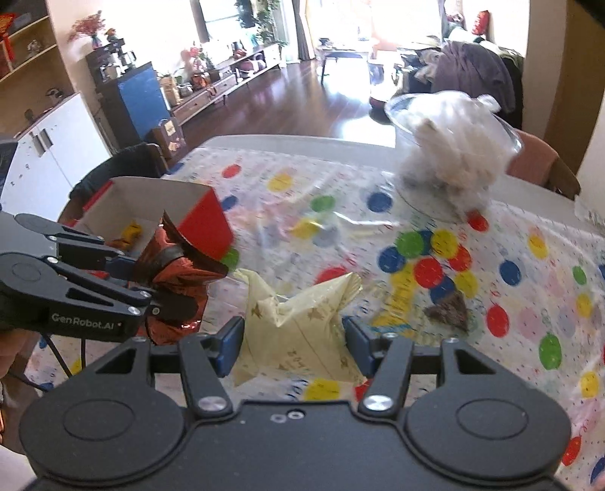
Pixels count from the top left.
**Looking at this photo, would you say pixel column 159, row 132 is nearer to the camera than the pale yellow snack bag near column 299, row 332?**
nope

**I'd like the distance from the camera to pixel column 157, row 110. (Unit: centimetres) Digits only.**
197.7

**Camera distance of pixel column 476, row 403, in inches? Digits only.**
1.9

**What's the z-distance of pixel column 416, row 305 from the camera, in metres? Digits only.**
0.335

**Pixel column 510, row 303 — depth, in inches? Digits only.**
12.1

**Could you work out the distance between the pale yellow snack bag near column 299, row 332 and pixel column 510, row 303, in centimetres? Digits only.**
35.3

